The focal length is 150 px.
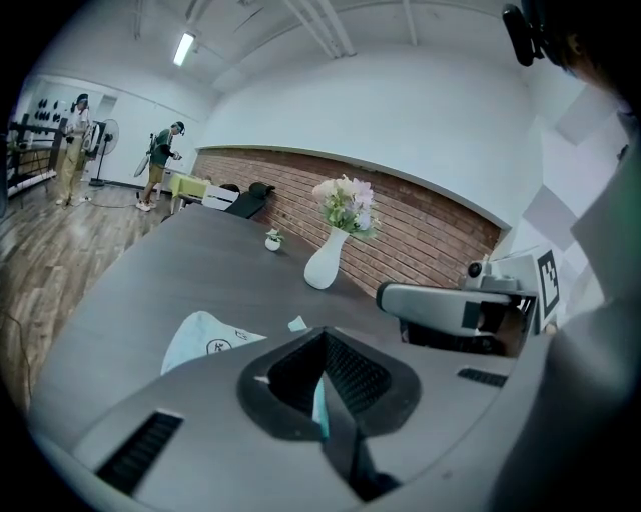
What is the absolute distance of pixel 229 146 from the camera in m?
1.842

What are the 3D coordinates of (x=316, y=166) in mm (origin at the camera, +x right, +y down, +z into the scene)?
(-36, -746, 1186)

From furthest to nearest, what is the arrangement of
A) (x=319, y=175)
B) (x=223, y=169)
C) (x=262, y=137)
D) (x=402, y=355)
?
(x=223, y=169) > (x=262, y=137) > (x=319, y=175) > (x=402, y=355)

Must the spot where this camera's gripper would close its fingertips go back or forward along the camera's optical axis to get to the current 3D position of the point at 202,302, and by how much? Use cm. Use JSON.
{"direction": "forward", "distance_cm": 10.9}

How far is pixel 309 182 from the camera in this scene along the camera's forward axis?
1216mm

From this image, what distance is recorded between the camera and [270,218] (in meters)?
1.427

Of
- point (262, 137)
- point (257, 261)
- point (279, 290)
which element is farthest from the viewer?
point (262, 137)

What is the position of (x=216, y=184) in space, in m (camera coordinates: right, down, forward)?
(-1.788, -1.184, 2.153)

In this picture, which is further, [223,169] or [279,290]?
[223,169]

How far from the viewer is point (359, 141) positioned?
0.882 meters

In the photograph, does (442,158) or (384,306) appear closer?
(384,306)

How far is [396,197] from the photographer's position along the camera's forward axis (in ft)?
2.927

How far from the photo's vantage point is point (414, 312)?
0.090m

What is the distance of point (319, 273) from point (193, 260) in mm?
349

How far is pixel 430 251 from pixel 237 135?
2.668 m

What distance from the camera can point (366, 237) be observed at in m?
0.458

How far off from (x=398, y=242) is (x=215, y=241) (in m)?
0.949

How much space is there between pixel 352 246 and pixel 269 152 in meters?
1.450

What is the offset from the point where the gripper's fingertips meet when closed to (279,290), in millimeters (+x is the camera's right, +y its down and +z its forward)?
(-115, 44, 268)

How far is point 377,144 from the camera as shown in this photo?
0.825m

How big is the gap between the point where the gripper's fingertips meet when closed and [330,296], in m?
0.371

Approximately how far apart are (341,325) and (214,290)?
0.294m

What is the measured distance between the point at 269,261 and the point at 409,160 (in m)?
0.937

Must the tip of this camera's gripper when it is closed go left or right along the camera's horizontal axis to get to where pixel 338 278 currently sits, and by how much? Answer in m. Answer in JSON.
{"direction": "right", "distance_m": 0.067}

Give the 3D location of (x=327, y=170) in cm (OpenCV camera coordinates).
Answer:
(4.7, -67.8, 113.9)

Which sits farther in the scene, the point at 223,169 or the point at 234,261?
the point at 223,169

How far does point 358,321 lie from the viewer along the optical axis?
39.7 cm
